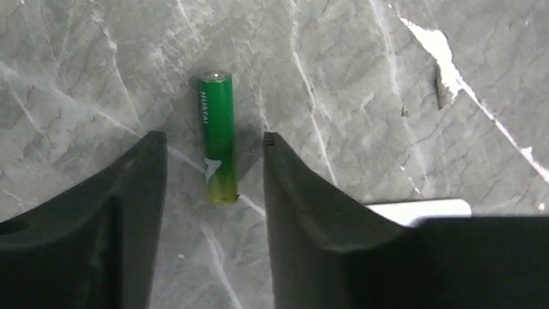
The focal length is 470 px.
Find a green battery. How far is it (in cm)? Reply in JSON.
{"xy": [216, 87], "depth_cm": 13.9}
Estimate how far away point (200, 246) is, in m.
0.166
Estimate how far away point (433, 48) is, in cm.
14.9
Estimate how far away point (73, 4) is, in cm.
13.8
